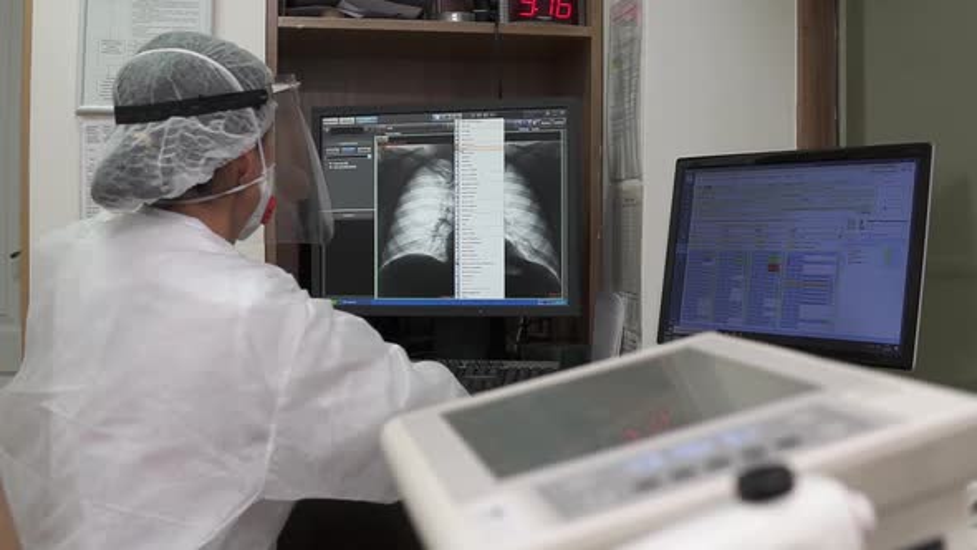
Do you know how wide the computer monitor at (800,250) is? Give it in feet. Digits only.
1.1
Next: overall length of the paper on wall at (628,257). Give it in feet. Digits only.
0.9
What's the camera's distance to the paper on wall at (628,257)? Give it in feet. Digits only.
6.8
